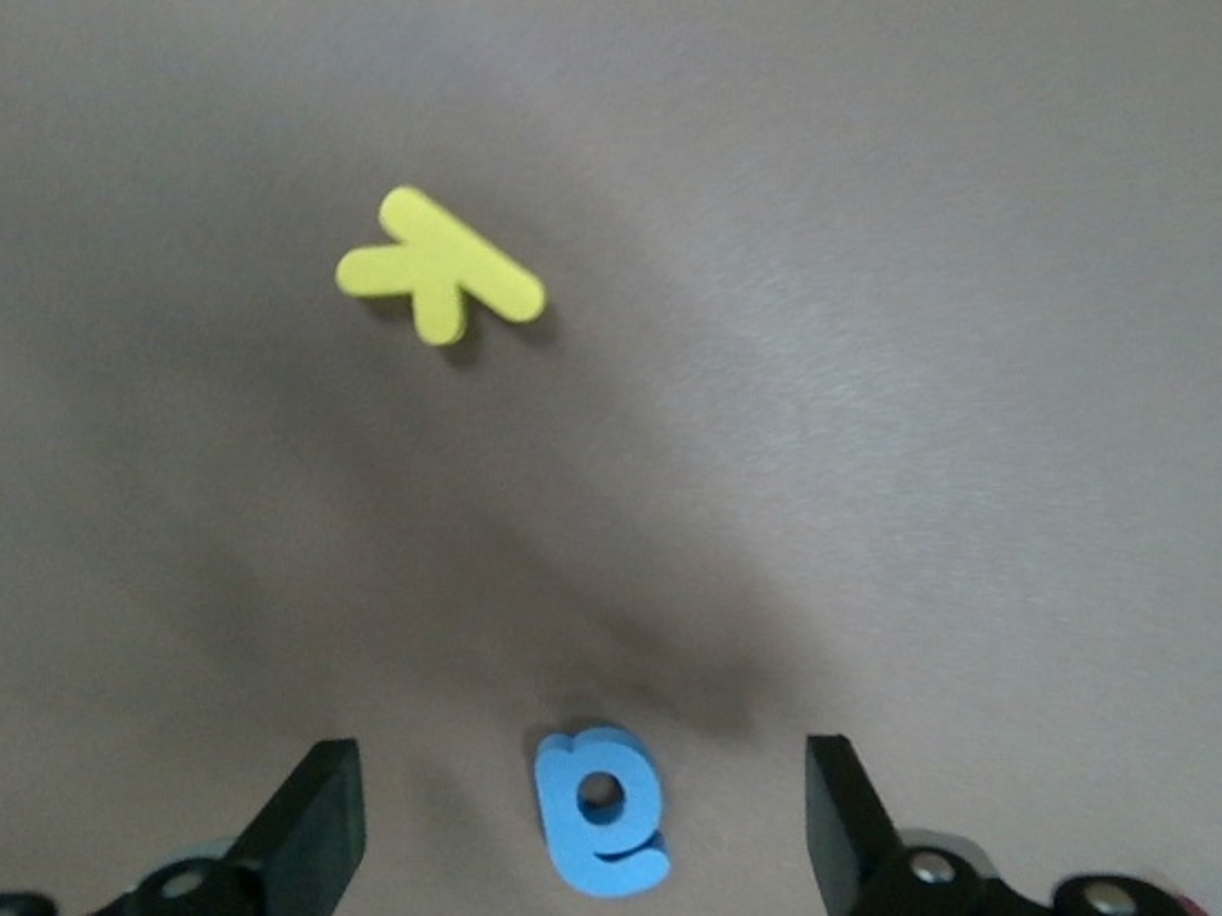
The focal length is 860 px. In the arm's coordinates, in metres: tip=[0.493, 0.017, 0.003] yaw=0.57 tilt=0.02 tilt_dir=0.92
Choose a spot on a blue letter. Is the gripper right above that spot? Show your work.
Blue letter: at (599, 808)
Spot straight below the gripper: (585, 754)
Error right in the picture ≈ 0.002 m
Error up in the picture ≈ -0.015 m
Picture right, in the arm's axes = (cos(yaw), sin(yaw)) = (cos(0.57), sin(0.57)) = (0.842, 0.540)
Picture up, in the arm's axes = (-sin(yaw), cos(yaw)) = (-0.540, 0.842)
Move = error right × picture right + error up × picture up = 0.002 × (0.842, 0.540) + (-0.015) × (-0.540, 0.842) = (0.010, -0.012) m
Goal = tip + move = (0.493, 0.017) + (0.010, -0.012) = (0.503, 0.005) m
Length of the move = √(0.010² + (-0.012)²) = 0.016 m
Lined up (within 0.02 m)? 0.016 < 0.02, so yes
